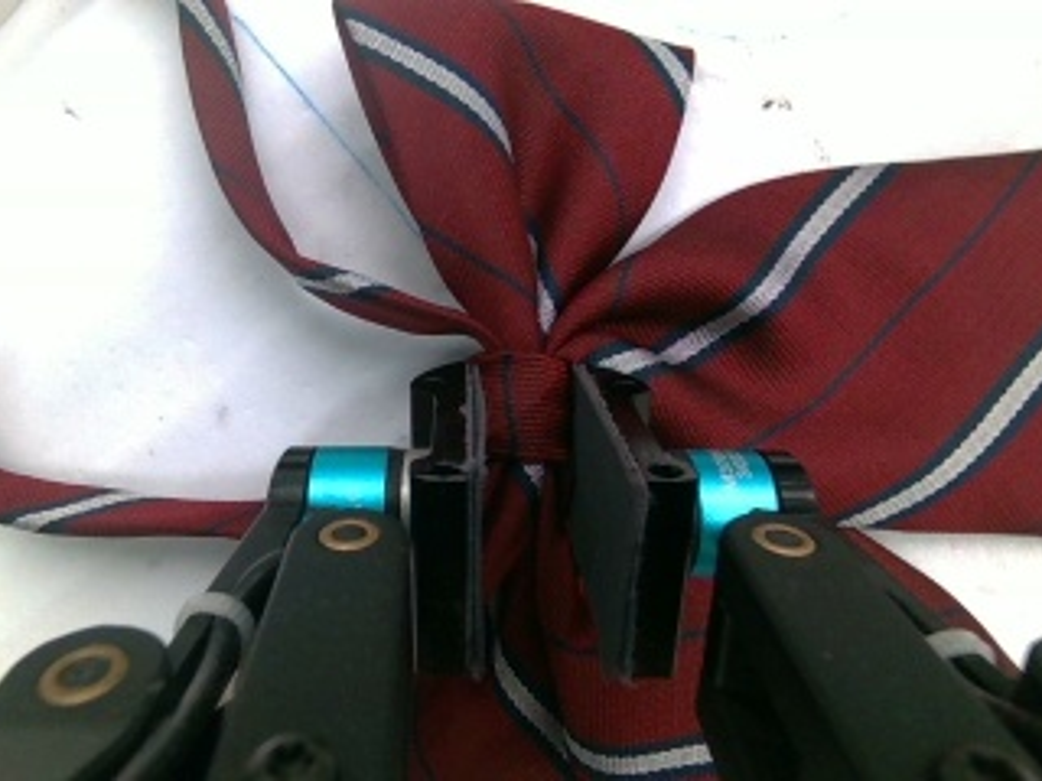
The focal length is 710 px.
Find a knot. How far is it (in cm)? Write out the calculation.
Location: (525, 379)
Opposite edges: (521, 353), (521, 460)
Size in the image = 460 - 353 = 107 px
Real size ~ 1.4 cm
Depth = focal length * real size / size in the image = 710 * 1.4 / 107 = 9.3 cm
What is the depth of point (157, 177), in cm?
12.2
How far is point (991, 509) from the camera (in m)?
0.094
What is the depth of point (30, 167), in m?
0.123
